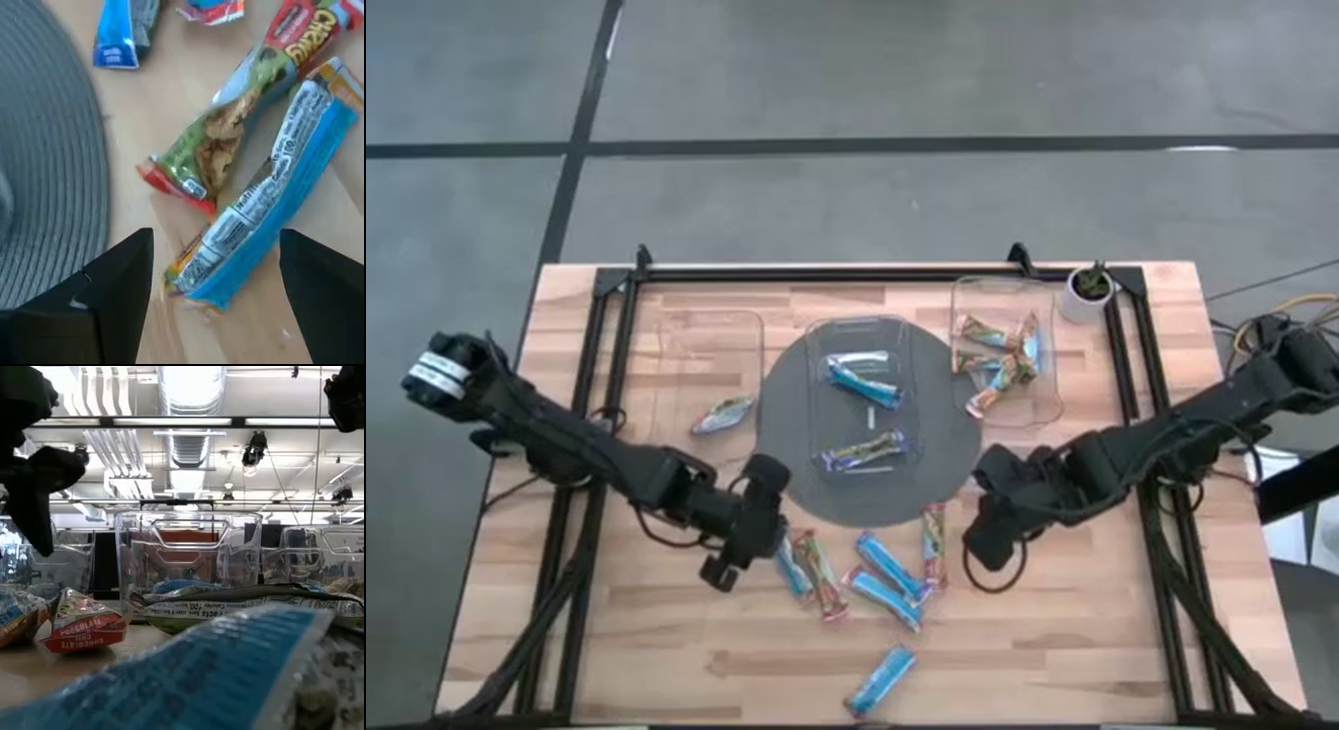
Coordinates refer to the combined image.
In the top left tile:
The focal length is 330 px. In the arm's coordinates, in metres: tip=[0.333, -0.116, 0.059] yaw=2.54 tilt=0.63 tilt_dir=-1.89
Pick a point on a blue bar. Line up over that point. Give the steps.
Blue bar: at (265, 206)
Going straight down, the gripper lands at: (225, 247)
Gap right in the image ≈ 0.017 m
Gap up in the image ≈ 0.016 m
Image right, in the arm's axes = (cos(yaw), sin(yaw)) = (cos(2.54), sin(2.54)) = (-0.824, 0.566)
Image up, in the arm's axes = (-sin(yaw), cos(yaw)) = (-0.566, -0.824)
Move = gap right × image right + gap up × image up = 0.017 × (-0.824, 0.566) + 0.016 × (-0.566, -0.824) = (-0.023, -0.004) m
Target = tip + move = (0.333, -0.116) + (-0.023, -0.004) = (0.310, -0.120) m
Distance to move = √((-0.023)² + (-0.004)²) = 0.023 m
Lined up before moving (within 0.02 m)? 0.023 ≥ 0.02, so no
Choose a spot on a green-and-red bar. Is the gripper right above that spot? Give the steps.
Green-and-red bar: at (230, 137)
Going straight down, the gripper lands at: (225, 247)
Gap right in the image ≈ 0.004 m
Gap up in the image ≈ 0.047 m
Image right, in the arm's axes = (cos(yaw), sin(yaw)) = (cos(2.54), sin(2.54)) = (-0.824, 0.566)
Image up, in the arm's axes = (-sin(yaw), cos(yaw)) = (-0.566, -0.824)
Move = gap right × image right + gap up × image up = 0.004 × (-0.824, 0.566) + 0.047 × (-0.566, -0.824) = (-0.030, -0.036) m
Target = tip + move = (0.333, -0.116) + (-0.030, -0.036) = (0.303, -0.152) m
Distance to move = √((-0.030)² + (-0.036)²) = 0.047 m
Lined up (within 0.02 m)? 0.047 ≥ 0.02, so no
